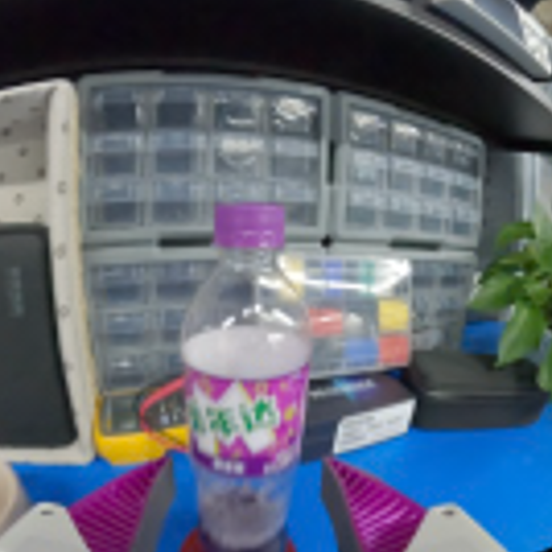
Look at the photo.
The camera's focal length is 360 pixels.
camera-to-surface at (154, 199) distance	34.9 cm
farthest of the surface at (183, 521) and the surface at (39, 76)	the surface at (39, 76)
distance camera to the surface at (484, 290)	43.3 cm
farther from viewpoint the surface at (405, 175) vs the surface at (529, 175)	the surface at (529, 175)
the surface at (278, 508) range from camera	16.6 cm
